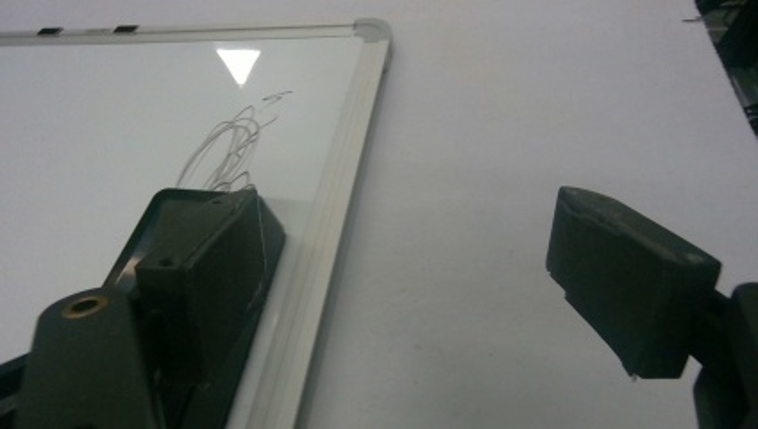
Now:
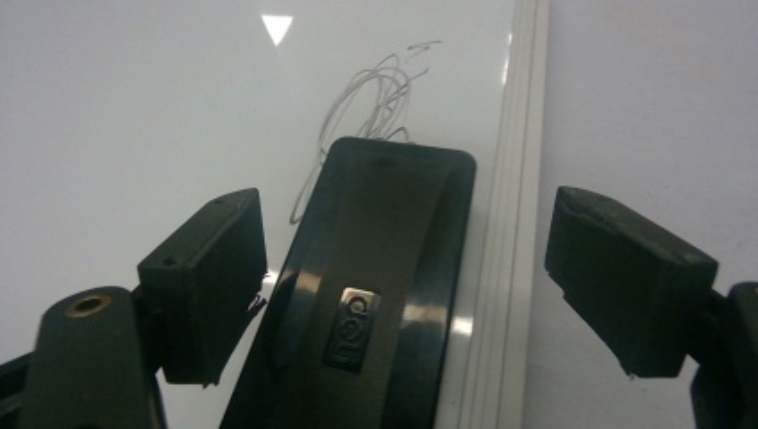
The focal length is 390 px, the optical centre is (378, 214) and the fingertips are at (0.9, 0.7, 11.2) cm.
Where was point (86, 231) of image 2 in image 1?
out of view
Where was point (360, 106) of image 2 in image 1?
[214, 155]
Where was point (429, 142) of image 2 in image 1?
[266, 182]
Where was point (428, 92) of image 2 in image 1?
[273, 138]
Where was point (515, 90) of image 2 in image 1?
[344, 132]
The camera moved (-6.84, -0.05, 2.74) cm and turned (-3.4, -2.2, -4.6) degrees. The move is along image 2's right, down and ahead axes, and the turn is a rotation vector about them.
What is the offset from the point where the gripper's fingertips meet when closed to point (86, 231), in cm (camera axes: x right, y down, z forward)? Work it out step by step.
Same point in image 1: out of view, so can't triangulate
Depth ≈ 16.3 cm
Right of the camera = (x - centre x) × depth / focal length = (86 - 378) × 16.3 / 390 = -12.2 cm
Down from the camera = (y - centre y) × depth / focal length = (231 - 214) × 16.3 / 390 = 0.7 cm
Offset = (right, down, depth) - fingertips = (-12.2, 0.7, 16.3) - (0.9, 0.7, 11.2) = (-13.1, 0.0, 5.1) cm
Would closing now pinch that exact spot? no
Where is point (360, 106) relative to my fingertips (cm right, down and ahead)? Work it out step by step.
Same point in image 1: (214, 155)
Lens distortion: small
Corrected for the turn = (214, 155) rotated by (3.4, 2.2, 4.6) degrees = (236, 120)
Parallax in x = 236 - 360 = -124 px
Pixels from centre = 236 - 378 = -142 px
Depth = (focal length × move right - pixels from centre × move ahead) / parallax = (390 × (-6.84) - (-142) × 2.74) / (-124) = (-2667.6 - (-389.08)) / (-124) = -2278.52 / (-124) = 18.4 cm
Right of the camera = (x - centre x) × depth / focal length = (360 - 378) × 18.4 / 390 = -0.8 cm
Down from the camera = (y - centre y) × depth / focal length = (106 - 214) × 18.4 / 390 = -5.1 cm
Offset = (right, down, depth) - fingertips = (-0.8, -5.1, 18.4) - (0.9, 0.7, 11.2) = (-1.7, -5.8, 7.2) cm
Would closing now pinch that exact spot? no
